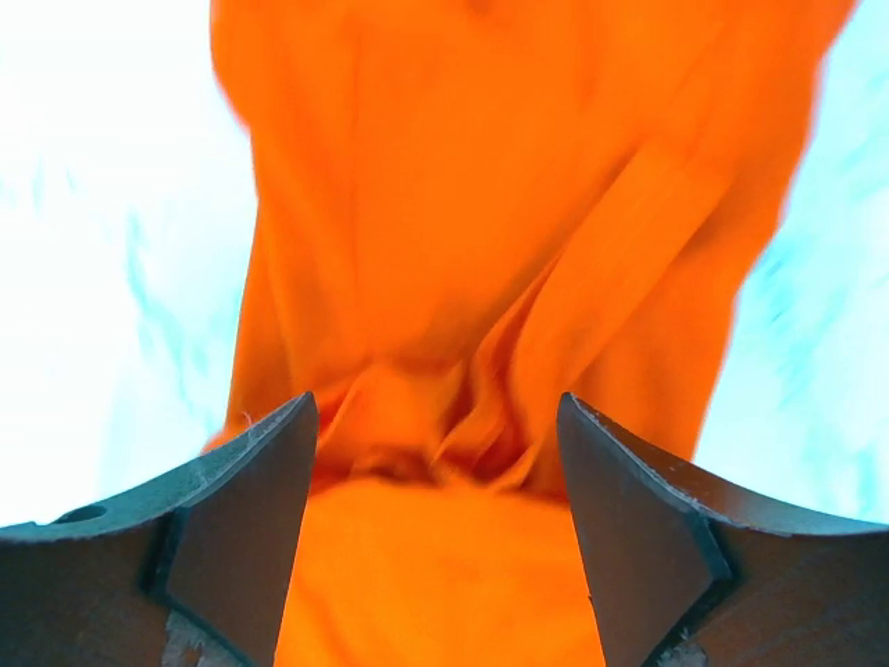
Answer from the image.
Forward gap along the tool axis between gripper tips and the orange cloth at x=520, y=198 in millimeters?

96 mm.

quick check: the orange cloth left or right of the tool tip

Right.

